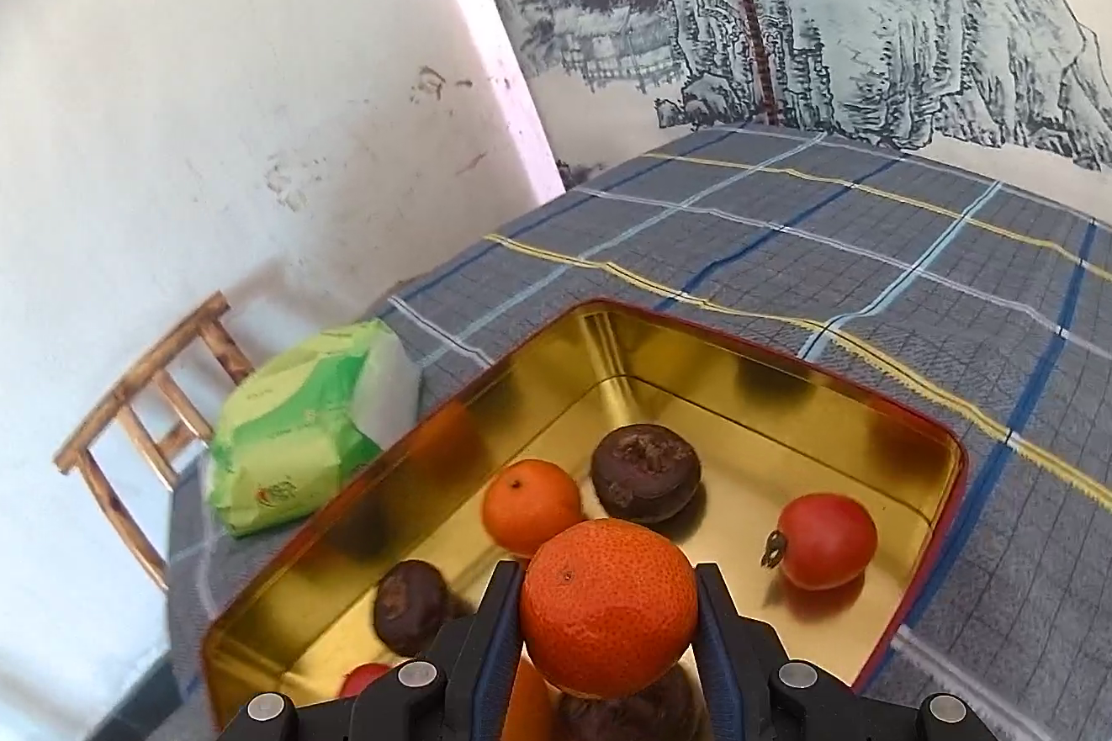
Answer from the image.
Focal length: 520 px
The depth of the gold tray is 204 mm.
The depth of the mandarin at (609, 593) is 99 mm.
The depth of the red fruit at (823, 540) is 147 mm.
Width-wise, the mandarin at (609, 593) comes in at 36 mm.
